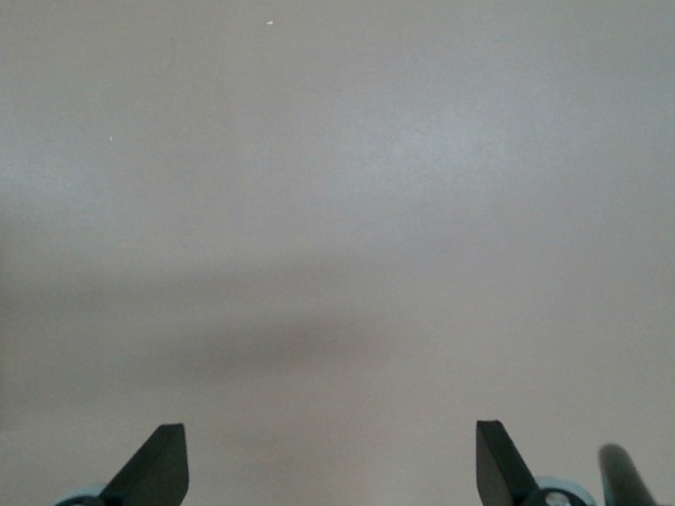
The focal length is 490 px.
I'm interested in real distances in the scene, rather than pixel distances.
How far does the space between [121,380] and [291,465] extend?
9.82 inches

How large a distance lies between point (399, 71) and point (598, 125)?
254mm

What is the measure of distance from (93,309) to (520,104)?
0.60m

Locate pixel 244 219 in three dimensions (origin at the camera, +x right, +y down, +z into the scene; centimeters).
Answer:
(-11.5, -4.2, 62.2)

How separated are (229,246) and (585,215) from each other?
44.9cm

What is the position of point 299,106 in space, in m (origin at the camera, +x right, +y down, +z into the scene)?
(-0.046, -0.179, 0.602)

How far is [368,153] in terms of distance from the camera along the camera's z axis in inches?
23.81

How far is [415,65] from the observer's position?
59.0cm

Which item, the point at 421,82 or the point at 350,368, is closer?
the point at 421,82

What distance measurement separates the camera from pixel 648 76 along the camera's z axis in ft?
1.89

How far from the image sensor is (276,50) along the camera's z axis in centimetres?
59.6

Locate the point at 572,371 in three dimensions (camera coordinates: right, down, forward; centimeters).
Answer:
(30.7, 15.5, 62.4)

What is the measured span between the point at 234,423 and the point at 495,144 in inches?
19.30

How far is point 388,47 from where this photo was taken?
0.59 meters

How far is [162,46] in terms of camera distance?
0.60 m

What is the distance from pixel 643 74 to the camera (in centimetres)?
57.7

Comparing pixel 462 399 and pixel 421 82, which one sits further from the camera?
pixel 462 399

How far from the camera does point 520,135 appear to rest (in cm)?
59.3

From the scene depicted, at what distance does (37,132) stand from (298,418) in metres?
0.48

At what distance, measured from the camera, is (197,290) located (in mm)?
635
